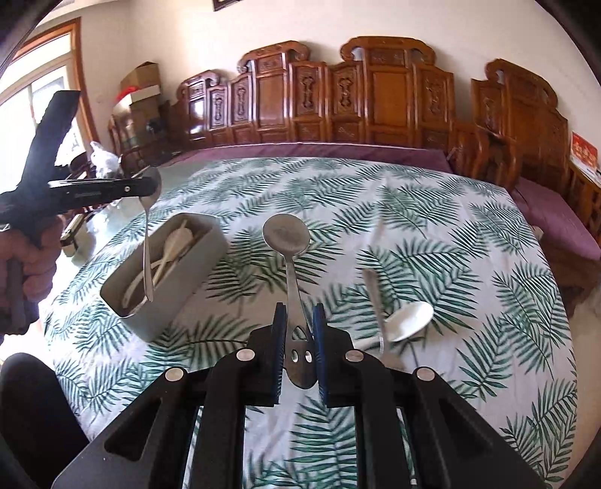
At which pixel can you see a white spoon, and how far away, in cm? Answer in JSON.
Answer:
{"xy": [409, 322], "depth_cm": 20.4}

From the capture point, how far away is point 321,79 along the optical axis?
100.6cm

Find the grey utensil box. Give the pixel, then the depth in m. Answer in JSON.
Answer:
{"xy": [195, 278], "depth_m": 0.293}

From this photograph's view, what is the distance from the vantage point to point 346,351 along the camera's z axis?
3.28 inches

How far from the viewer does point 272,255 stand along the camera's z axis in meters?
0.330

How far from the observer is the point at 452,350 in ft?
0.607

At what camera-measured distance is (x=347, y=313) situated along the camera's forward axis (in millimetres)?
244

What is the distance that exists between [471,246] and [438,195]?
16.5 centimetres

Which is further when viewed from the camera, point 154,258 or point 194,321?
point 154,258

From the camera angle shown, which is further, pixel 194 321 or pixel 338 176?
pixel 338 176

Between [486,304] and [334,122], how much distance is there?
118.0cm

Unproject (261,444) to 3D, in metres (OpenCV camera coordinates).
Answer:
(-0.032, 0.163, 0.147)

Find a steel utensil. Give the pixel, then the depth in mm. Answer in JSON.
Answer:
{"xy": [374, 297], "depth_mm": 252}

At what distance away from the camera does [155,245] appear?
335mm

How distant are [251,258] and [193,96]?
1793 mm

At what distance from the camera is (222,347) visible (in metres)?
0.227

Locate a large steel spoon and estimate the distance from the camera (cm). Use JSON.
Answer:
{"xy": [286, 235], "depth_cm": 16.8}

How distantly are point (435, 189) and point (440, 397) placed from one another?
0.495 meters

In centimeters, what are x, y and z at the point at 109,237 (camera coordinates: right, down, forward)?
(-51.6, -4.3, 47.1)

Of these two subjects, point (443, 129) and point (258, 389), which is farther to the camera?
point (443, 129)

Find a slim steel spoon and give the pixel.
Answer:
(147,256)

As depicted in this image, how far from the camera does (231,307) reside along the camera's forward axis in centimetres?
26.8
